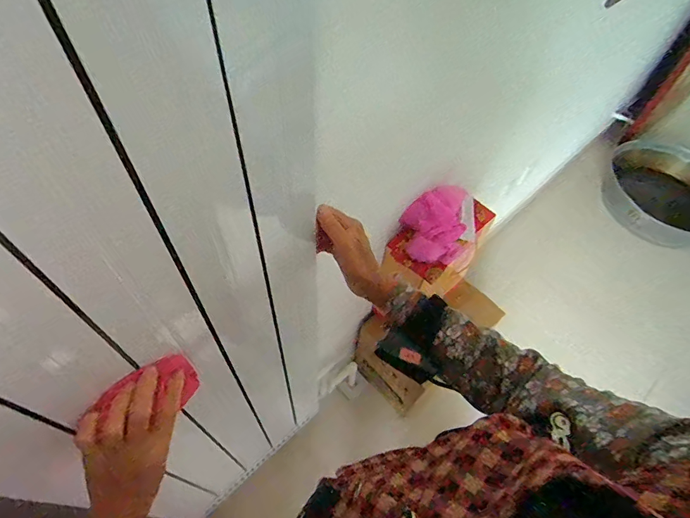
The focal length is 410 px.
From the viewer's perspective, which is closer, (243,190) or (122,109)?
(122,109)

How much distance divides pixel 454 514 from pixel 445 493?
17 millimetres

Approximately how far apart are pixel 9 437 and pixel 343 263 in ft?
1.25

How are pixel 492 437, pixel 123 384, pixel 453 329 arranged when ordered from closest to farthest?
pixel 492 437 → pixel 123 384 → pixel 453 329

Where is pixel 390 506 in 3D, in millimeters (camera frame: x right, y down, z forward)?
(31, 170, 282)

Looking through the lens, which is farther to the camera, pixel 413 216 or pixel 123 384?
pixel 413 216

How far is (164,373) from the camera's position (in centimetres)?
42.5

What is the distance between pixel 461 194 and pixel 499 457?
0.81 meters

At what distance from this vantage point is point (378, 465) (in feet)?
1.59

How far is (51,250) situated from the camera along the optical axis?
0.26 m

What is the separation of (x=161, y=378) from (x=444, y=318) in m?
0.31

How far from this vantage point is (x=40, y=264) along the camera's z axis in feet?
0.86

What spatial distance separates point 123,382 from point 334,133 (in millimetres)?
864

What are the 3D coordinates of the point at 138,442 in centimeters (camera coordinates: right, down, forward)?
(-19.8, 17.6, 39.6)

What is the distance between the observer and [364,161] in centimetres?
111.3

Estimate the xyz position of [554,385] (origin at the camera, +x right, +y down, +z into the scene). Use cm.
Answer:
(19.3, 11.7, 37.9)

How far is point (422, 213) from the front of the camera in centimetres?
94.2

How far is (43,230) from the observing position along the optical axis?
0.25 meters

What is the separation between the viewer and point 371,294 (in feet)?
1.64

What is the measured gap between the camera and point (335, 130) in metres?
1.10

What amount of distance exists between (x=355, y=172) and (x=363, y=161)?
4.5cm

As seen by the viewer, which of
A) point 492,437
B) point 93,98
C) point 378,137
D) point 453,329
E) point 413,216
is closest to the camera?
point 93,98

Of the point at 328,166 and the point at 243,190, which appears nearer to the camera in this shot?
the point at 243,190
